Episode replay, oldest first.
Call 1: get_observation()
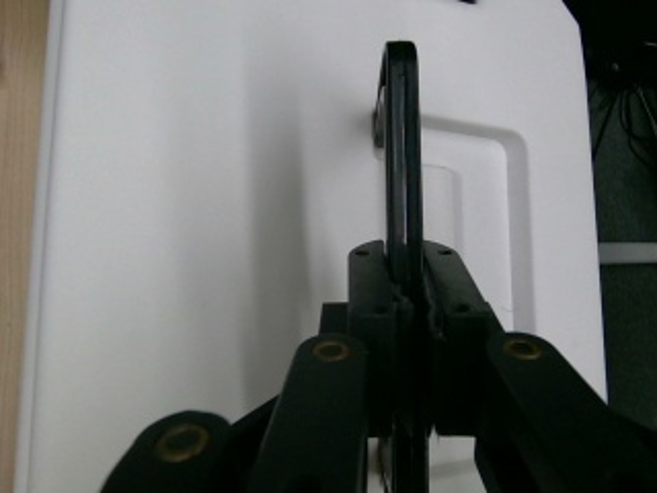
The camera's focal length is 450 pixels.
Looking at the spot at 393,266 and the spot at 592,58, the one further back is the spot at 592,58.
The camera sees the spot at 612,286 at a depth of 1296 millimeters.
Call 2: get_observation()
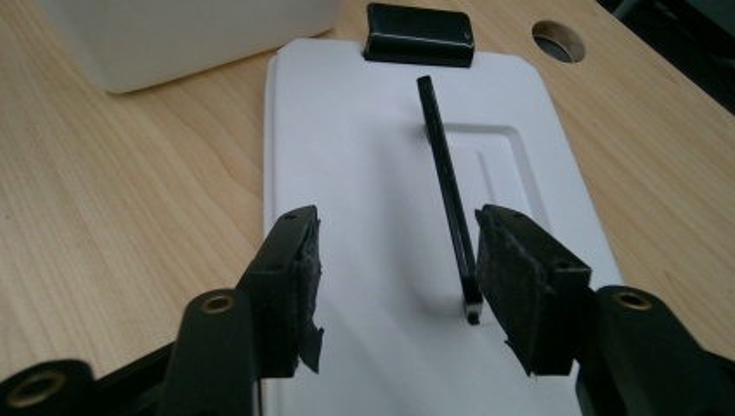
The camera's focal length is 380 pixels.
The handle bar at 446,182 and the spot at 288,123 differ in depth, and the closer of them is the handle bar at 446,182.
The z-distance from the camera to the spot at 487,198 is 203 millimeters.
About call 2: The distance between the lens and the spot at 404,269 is 171 millimeters.
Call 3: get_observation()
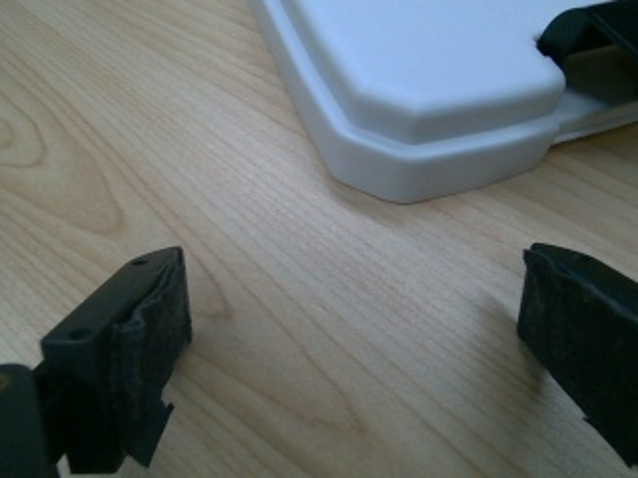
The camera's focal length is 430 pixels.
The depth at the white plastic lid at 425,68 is 106 millimeters.
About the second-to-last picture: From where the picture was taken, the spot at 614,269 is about 195 millimeters away.
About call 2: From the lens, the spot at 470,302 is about 153 millimeters away.
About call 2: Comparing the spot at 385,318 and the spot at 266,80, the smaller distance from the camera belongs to the spot at 385,318.
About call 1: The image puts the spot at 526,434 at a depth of 54 millimeters.
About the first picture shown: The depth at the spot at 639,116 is 1448 millimeters.
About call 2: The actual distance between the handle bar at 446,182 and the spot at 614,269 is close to 109 millimeters.
